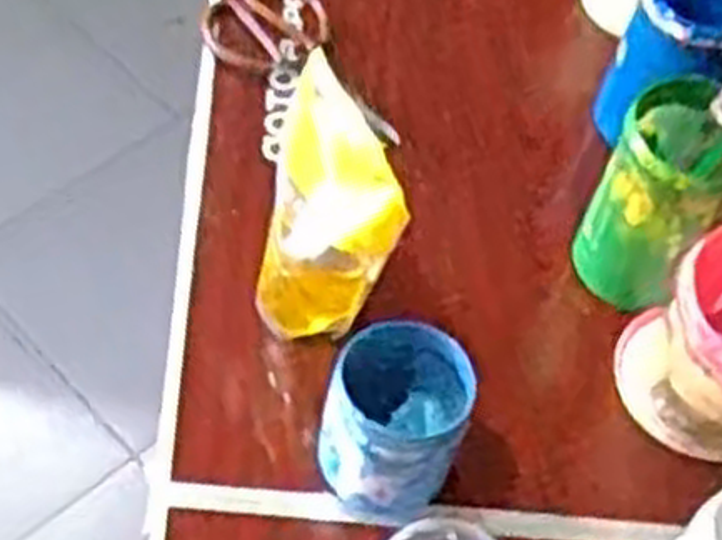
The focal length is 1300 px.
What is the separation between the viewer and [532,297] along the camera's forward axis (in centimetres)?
110.1

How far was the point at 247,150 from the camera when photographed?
106.7cm

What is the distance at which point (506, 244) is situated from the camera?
3.666 feet

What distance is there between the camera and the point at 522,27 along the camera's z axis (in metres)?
1.182

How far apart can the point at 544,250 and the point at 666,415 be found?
233 mm

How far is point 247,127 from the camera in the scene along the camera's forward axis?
42.46 inches

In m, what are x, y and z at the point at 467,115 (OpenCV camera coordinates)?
(0.091, -0.133, 1.155)

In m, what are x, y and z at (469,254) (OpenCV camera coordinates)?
(0.091, -0.013, 1.123)

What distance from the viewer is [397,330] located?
84.2 cm

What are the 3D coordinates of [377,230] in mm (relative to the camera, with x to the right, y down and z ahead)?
(10, -24, 825)

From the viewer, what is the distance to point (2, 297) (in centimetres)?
189.4

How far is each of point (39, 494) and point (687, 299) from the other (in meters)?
0.949

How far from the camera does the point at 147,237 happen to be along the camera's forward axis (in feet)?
6.403

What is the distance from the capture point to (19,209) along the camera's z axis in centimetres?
197.1

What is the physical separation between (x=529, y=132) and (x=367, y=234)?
356mm
